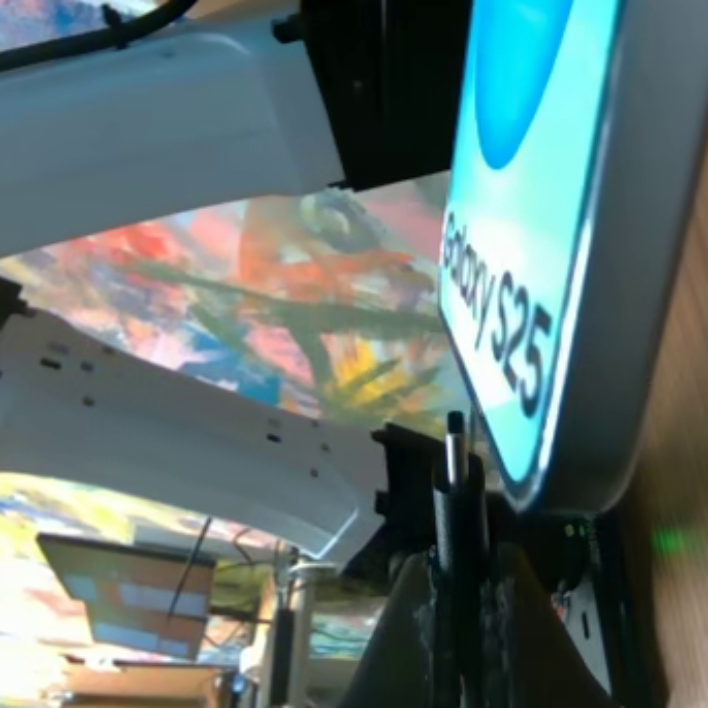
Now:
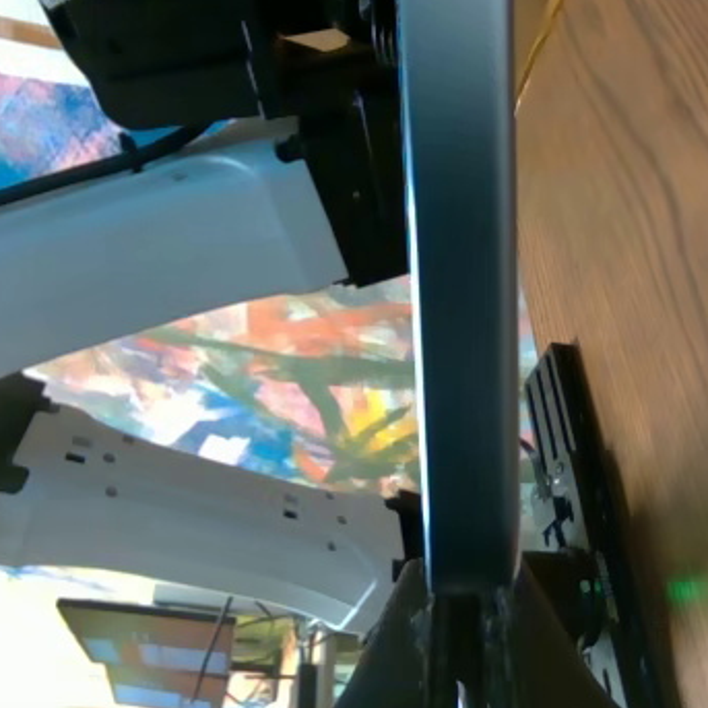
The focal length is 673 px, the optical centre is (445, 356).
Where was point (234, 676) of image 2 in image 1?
[212, 619]
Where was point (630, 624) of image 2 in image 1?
[612, 570]
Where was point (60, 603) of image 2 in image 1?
[40, 538]
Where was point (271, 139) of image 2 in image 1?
[270, 16]
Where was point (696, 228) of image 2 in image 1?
[706, 171]
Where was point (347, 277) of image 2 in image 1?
[344, 180]
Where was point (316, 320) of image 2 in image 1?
[310, 265]
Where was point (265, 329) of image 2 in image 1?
[256, 271]
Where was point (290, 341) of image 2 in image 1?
[281, 285]
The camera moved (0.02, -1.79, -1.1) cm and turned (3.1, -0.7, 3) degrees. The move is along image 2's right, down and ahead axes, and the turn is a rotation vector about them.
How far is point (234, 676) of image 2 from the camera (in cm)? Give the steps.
Same point in image 1: (212, 619)
Lens distortion: small
With the camera's turn undone = (212, 619) rotated by (-3.1, 0.7, -3) degrees = (231, 673)
Parallax in x = 231 - 234 = -3 px, too small to triangulate
Estimated depth: about 214.0 cm
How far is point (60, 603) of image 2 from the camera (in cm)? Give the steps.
Same point in image 1: (40, 538)
Lens distortion: small
With the camera's turn undone = (40, 538) rotated by (-3.1, 0.7, -3) degrees = (55, 597)
Parallax in y = 597 - 603 = -6 px, too small to triangulate
Estimated depth: about 135.4 cm
